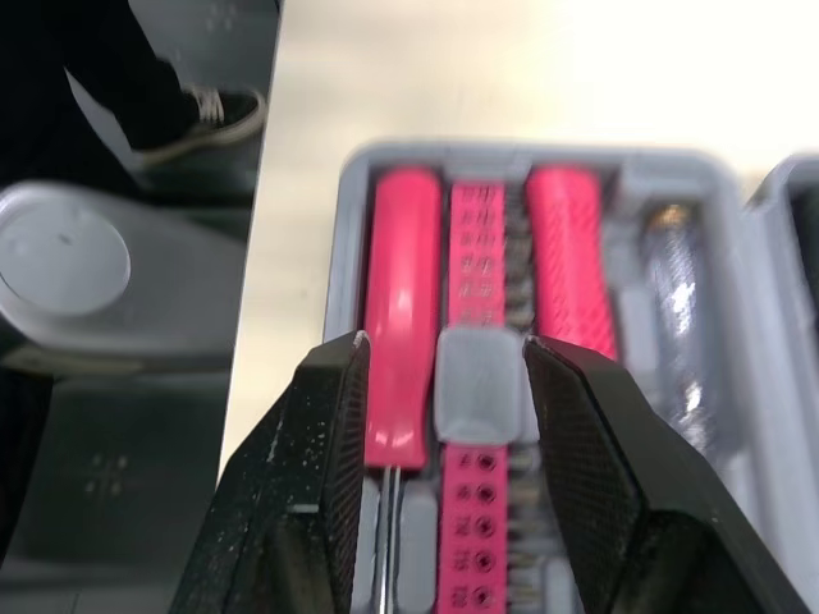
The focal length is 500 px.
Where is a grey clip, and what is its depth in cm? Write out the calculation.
Position in the image: (477, 385)
Edge pixels: (485, 328), (485, 445)
Apparent span = 445 - 328 = 117 px
Real span ≈ 3.2 cm
Distance = focal length · real span / apparent span = 500 · 3.2 / 117 = 13.7 cm
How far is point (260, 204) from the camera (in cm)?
17.6
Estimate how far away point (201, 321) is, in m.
0.286
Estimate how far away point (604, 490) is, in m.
0.064
